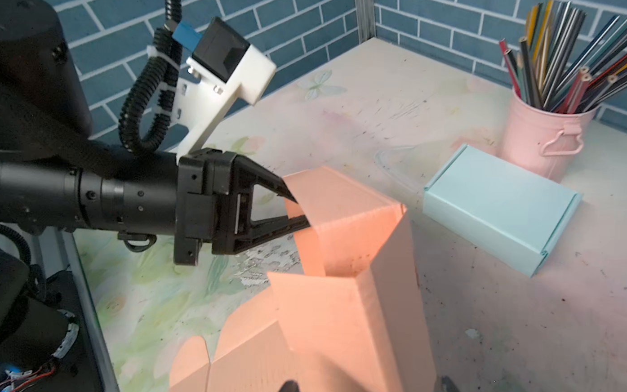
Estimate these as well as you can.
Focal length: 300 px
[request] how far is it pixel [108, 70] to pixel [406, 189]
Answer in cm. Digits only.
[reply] 52.4
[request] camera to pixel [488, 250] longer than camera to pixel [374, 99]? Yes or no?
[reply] No
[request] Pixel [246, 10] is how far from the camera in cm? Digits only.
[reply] 65.6
